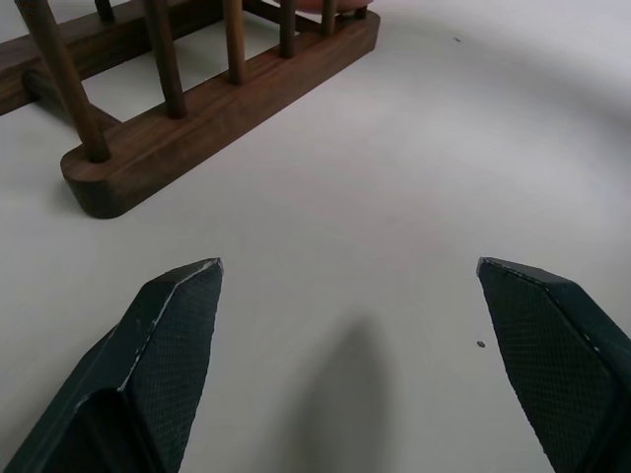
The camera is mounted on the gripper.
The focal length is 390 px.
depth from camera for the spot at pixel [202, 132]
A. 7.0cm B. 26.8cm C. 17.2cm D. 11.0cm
C
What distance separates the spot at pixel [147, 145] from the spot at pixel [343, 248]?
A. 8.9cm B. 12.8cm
A
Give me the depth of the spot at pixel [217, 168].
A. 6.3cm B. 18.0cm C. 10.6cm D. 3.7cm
B
